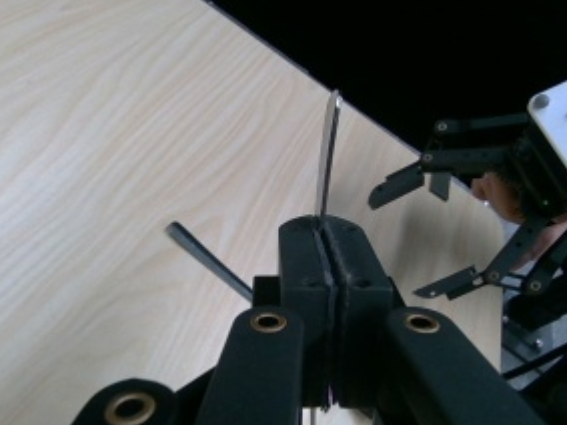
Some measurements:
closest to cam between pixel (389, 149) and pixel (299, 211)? pixel (299, 211)
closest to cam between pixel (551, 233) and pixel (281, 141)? pixel (551, 233)
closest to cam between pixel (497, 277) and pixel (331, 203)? pixel (497, 277)
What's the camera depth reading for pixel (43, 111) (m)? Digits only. 0.272
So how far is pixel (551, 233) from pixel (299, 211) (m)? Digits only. 0.163
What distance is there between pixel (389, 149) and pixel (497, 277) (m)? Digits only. 0.197
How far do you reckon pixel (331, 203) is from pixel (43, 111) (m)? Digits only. 0.211
